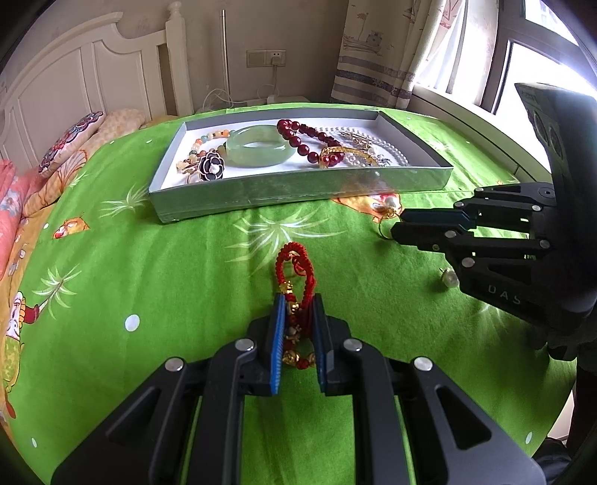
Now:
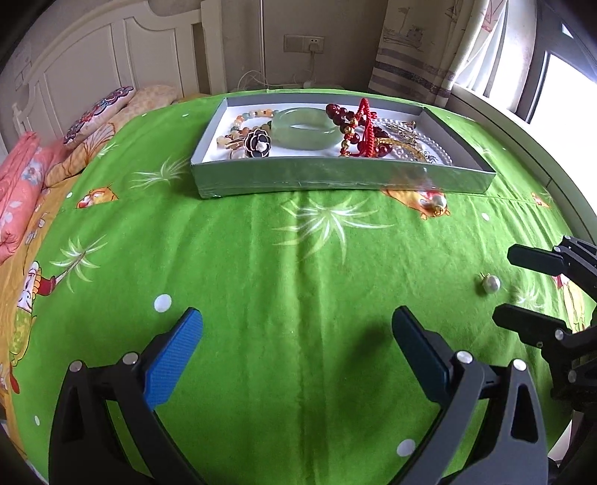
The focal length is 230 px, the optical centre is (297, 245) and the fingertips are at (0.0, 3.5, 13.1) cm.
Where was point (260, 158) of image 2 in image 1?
[213, 180]
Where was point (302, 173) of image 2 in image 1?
[252, 191]
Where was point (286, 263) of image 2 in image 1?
[237, 278]
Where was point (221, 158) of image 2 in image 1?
[179, 183]
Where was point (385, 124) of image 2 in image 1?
[340, 132]
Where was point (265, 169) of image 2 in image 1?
[217, 190]
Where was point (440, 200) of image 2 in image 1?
[393, 201]
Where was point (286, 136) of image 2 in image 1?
[239, 156]
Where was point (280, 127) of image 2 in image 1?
[233, 147]
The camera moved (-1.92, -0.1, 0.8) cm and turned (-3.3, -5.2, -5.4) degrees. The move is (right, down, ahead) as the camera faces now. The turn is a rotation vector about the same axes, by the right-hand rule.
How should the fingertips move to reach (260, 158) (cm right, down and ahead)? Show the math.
Match in image 1: (213, 180)
Lens distortion: too large to triangulate
Depth by eye ≈ 14.5 cm
Right of the camera ≈ -2.5 cm
Down from the camera ≈ -5.8 cm
From the fingertips = (right, down, depth) - fingertips = (-2.5, -5.8, 14.5) - (0.0, 3.5, 13.1) = (-2.5, -9.3, 1.4) cm
Between the fingers? no
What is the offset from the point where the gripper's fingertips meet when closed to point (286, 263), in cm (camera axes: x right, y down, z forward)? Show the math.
Match in image 1: (237, 278)
Lens distortion: small
Without the rotation = (237, 278) rotated by (3.3, 5.2, 5.4) degrees = (257, 259)
Parallax in x = 257 - 286 = -29 px
Pixels from centre = 257 - 297 = -40 px
Depth = (focal length * move right - pixels from centre * move ahead) / parallax = (230 * (-1.92) - (-40) * 0.8) / (-29) = (-441.6 - (-32)) / (-29) = -409.6 / (-29) = 14.1 cm
Right of the camera = (x - centre x) * depth / focal length = (286 - 297) * 14.1 / 230 = -0.7 cm
Down from the camera = (y - centre y) * depth / focal length = (263 - 245) * 14.1 / 230 = 1.1 cm
From the fingertips = (right, down, depth) - fingertips = (-0.7, 1.1, 14.1) - (0.0, 3.5, 13.1) = (-0.7, -2.4, 1.0) cm
Between the fingers? no
